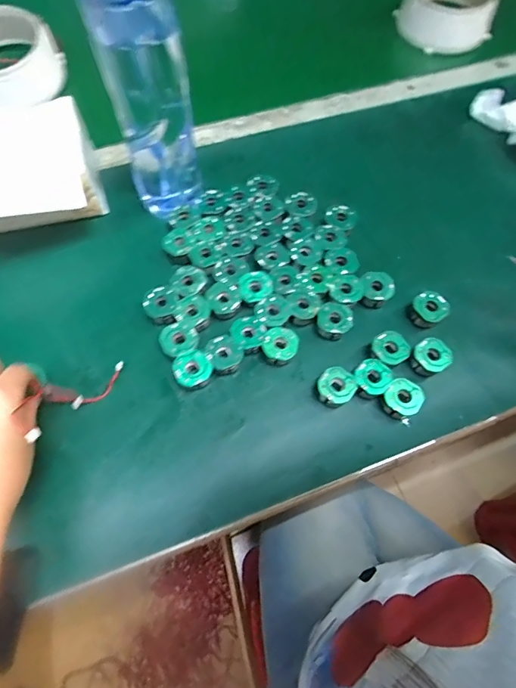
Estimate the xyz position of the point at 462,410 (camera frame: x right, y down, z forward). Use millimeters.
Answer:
(187, 61, 386)

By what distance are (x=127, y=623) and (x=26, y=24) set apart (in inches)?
42.11

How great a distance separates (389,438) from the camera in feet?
1.29

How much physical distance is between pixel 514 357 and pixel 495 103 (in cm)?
32.0

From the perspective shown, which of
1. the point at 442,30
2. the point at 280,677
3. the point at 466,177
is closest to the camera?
the point at 280,677

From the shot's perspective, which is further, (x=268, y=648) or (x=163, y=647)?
(x=163, y=647)

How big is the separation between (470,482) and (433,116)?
905 mm

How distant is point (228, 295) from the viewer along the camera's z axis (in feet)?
1.30

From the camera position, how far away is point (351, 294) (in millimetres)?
399

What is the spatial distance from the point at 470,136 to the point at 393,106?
0.447 ft

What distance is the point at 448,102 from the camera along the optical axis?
553 millimetres

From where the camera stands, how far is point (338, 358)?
43.6cm

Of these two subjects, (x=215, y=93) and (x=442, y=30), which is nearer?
(x=442, y=30)

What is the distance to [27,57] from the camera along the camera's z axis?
50.5cm

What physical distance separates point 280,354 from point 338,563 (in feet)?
0.83

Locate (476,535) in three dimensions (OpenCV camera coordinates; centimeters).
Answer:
(58.5, 51.4, 113.0)

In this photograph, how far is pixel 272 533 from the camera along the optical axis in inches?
18.42

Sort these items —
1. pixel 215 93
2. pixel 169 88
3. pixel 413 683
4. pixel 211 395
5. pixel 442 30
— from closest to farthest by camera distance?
1. pixel 413 683
2. pixel 169 88
3. pixel 211 395
4. pixel 442 30
5. pixel 215 93

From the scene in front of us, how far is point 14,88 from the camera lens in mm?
522

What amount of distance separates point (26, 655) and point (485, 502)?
1.10 m

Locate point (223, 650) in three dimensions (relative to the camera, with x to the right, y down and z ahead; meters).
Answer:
(-0.077, 0.686, 0.943)

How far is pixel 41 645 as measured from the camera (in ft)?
2.79
